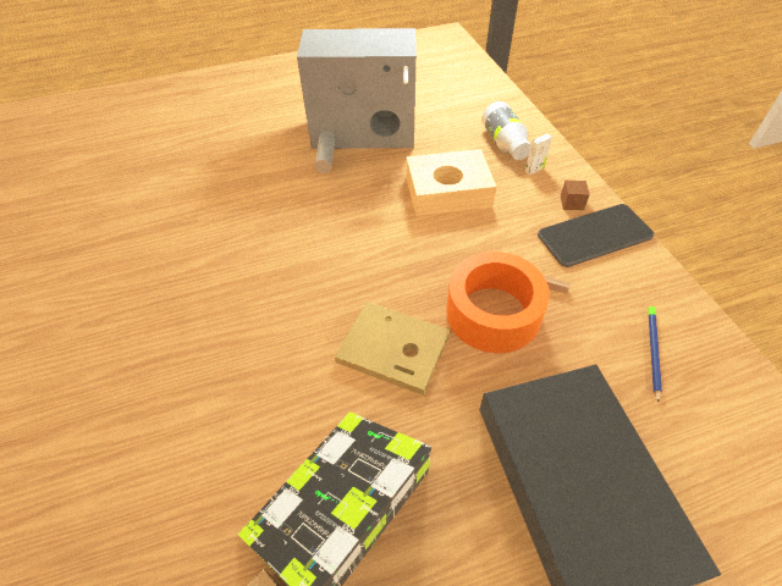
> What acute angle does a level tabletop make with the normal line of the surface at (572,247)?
about 90°
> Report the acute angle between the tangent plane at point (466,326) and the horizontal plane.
about 90°
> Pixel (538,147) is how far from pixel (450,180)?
about 13.0 cm
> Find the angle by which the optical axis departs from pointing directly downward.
about 38°
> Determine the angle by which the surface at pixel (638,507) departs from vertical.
about 90°
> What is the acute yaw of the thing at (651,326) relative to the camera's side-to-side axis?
about 76°
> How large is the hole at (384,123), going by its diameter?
about 4.5 cm
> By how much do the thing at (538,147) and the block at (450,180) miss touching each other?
about 6.7 cm
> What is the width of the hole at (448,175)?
about 4.2 cm
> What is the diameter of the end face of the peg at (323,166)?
about 2.4 cm
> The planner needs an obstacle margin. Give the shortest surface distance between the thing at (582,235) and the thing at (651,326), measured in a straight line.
about 9.1 cm
